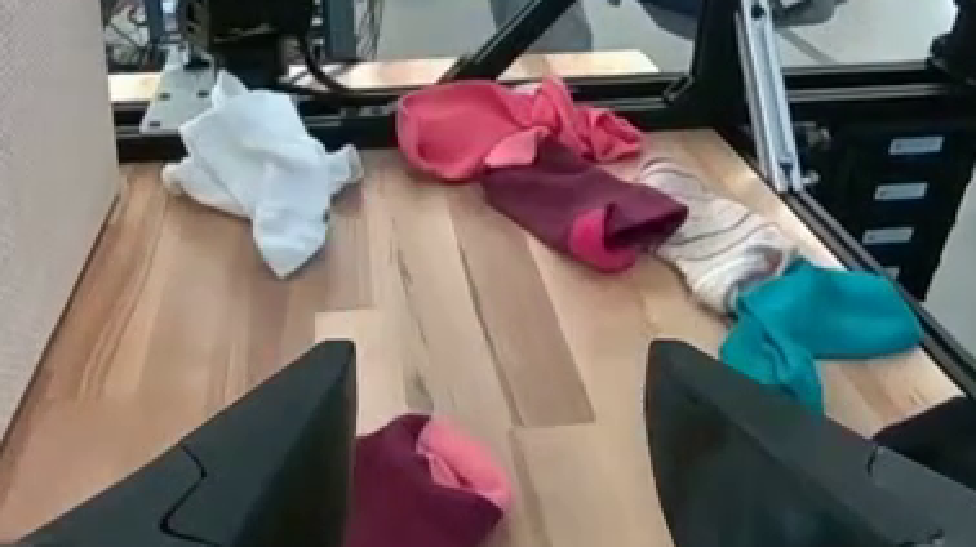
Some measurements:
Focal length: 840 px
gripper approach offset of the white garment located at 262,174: 16.6 in
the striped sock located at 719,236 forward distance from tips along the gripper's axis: 15.0 in
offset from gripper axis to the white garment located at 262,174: 4.8 in to the left and 3.5 in down
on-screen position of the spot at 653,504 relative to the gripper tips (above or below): Below
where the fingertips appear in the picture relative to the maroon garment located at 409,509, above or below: Above
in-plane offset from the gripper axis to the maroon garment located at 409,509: 0.8 in to the left and 6.5 in down
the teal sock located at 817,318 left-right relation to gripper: Right
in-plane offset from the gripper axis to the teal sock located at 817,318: 7.3 in to the right and 5.1 in down
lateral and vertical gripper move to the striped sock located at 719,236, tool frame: 6.3 in to the right and 4.6 in down
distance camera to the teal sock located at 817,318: 16.9 in
